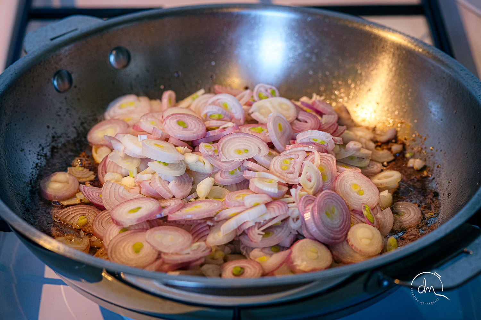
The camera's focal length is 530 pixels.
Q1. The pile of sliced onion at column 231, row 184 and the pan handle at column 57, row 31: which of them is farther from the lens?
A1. pan handle

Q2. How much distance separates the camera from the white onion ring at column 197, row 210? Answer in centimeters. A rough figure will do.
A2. 29

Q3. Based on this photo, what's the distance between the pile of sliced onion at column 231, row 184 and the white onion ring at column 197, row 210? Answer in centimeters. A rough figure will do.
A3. 4

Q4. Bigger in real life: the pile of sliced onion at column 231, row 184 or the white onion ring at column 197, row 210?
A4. pile of sliced onion

